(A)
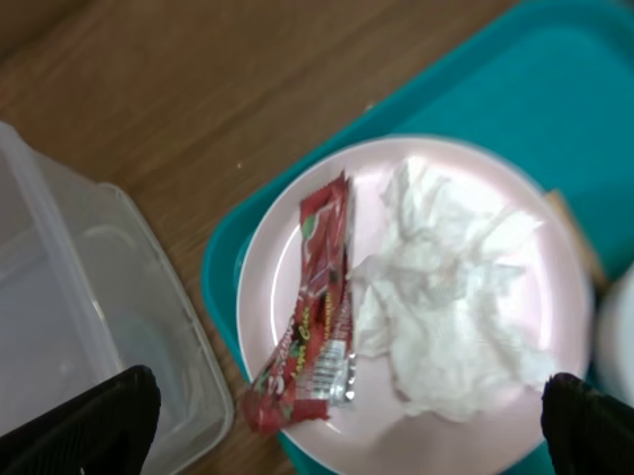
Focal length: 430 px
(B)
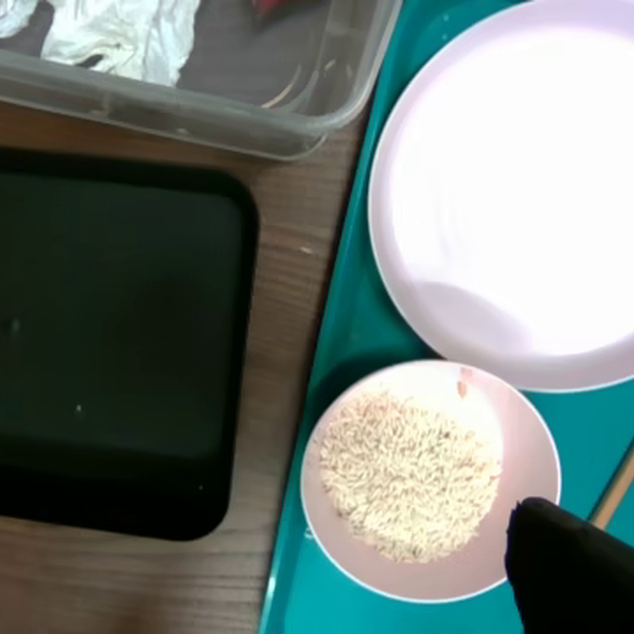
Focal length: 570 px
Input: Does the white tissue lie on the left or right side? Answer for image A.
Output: right
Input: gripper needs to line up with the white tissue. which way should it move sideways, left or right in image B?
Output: left
